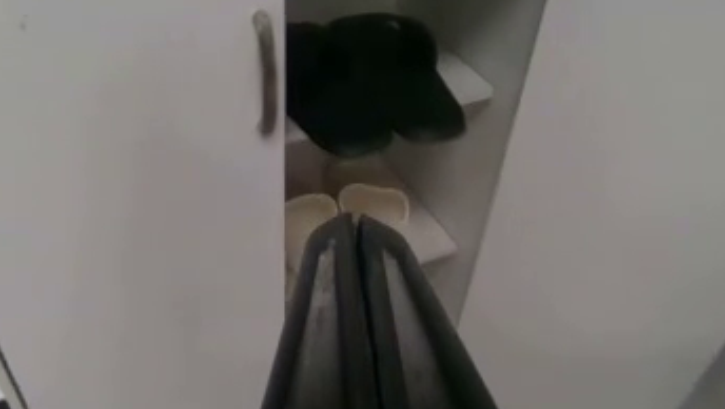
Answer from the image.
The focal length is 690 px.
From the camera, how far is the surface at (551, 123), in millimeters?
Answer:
621 mm
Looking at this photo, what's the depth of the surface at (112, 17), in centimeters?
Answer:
39.2 cm
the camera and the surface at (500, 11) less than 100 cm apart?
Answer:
yes
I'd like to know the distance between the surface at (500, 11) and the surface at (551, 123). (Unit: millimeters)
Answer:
111 mm
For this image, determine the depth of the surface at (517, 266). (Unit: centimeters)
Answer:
72.1 cm
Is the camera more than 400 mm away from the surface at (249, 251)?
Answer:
yes
